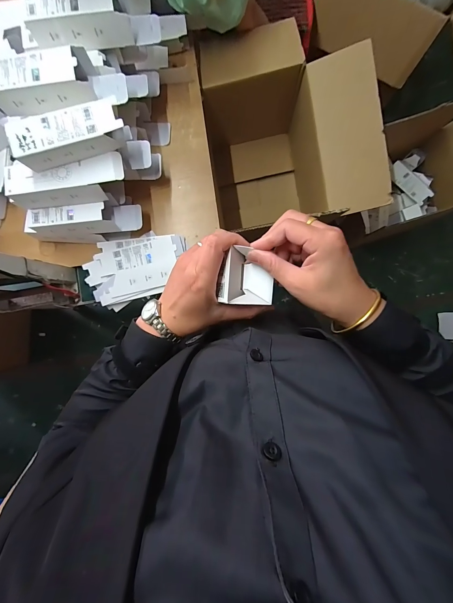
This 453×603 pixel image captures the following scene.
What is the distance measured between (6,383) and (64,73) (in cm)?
160.0

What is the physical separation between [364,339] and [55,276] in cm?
68.6

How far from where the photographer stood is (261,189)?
1145mm

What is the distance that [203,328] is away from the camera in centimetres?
32.3

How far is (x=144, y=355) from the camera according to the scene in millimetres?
326

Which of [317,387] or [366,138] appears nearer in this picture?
[317,387]

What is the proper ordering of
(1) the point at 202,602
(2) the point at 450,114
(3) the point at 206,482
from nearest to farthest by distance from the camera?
1. (1) the point at 202,602
2. (3) the point at 206,482
3. (2) the point at 450,114

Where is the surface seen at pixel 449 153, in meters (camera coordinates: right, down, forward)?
(0.914, -0.607, 1.113)

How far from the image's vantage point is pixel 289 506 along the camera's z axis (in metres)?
0.142

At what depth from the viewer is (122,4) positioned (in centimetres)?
54.2

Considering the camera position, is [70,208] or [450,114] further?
[450,114]

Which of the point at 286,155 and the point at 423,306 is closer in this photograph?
the point at 286,155

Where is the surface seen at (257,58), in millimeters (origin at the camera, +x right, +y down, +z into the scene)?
(90, -714, 797)

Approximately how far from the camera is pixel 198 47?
31.52 inches

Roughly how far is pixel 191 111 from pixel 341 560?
89.5 cm

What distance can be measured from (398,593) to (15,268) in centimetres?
67.4

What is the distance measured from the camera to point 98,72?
1.820ft

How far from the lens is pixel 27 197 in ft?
1.874

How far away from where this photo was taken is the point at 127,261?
2.326 ft

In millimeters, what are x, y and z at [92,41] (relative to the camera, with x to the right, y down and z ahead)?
(-269, -521, 544)

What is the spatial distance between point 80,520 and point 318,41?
1.604 meters

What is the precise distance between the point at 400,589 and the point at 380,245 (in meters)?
1.544

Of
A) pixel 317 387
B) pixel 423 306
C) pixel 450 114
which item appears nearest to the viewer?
pixel 317 387
